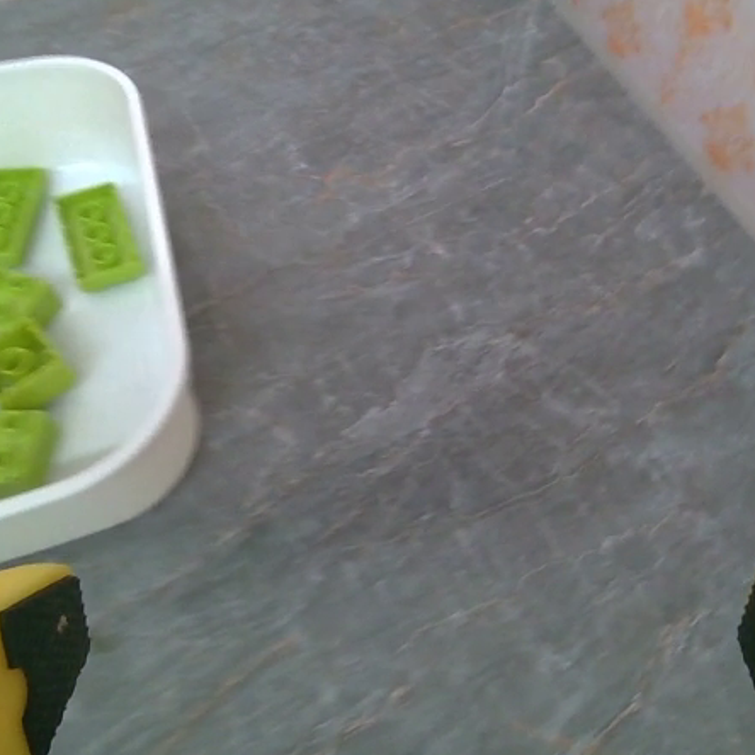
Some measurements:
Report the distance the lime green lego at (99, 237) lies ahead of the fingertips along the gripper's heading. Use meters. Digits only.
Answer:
0.262
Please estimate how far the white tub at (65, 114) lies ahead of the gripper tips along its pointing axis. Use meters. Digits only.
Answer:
0.301
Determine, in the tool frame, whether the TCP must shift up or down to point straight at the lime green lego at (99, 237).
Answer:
down
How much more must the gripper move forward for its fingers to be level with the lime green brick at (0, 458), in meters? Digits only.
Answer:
0.147
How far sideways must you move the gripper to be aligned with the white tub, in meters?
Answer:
0.184 to the left
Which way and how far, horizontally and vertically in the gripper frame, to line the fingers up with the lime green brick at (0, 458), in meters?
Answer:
0.162 to the left; 0.081 down
